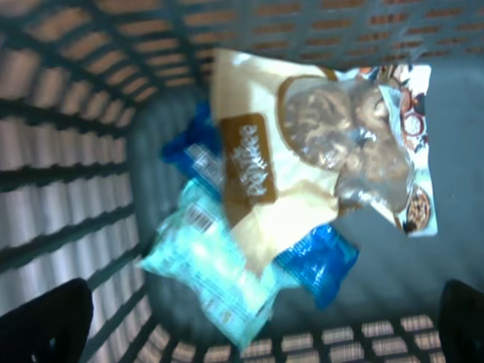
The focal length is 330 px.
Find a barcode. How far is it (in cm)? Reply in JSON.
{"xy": [200, 218], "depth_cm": 27.4}
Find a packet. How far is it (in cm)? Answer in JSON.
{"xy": [195, 256], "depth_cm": 27.2}
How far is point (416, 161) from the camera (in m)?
0.290
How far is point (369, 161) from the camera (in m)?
0.252
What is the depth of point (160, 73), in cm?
23.5
